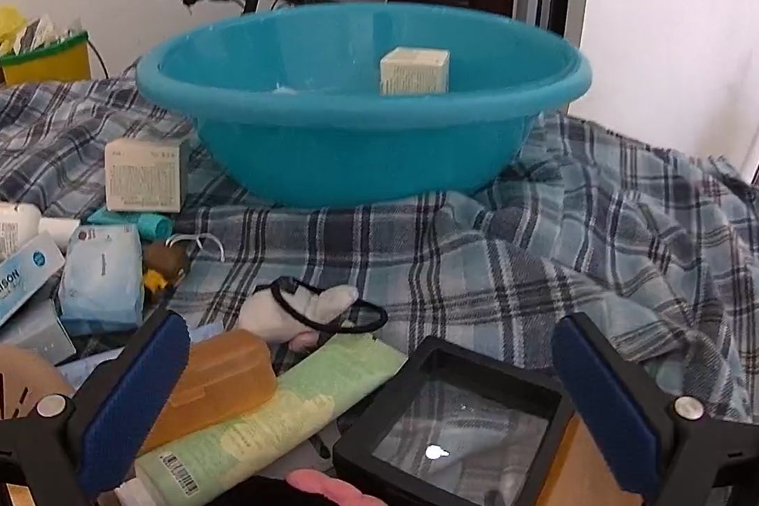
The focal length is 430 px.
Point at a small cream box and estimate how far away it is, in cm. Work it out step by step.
Pixel: (413, 70)
Edges: (380, 71), (448, 71)
Size in the image = 448 - 380 = 68 px
Actual size ≈ 6.2 cm
Distance = focal length * actual size / size in the image = 430 * 6.2 / 68 = 39.2 cm
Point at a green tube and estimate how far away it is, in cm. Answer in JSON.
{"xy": [271, 422], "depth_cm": 12.1}
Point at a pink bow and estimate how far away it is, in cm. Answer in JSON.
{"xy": [340, 495], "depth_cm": 10.7}
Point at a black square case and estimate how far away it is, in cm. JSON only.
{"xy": [452, 436], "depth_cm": 14.0}
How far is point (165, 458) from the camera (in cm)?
10.3
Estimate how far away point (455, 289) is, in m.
0.199
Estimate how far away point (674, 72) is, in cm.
122.4
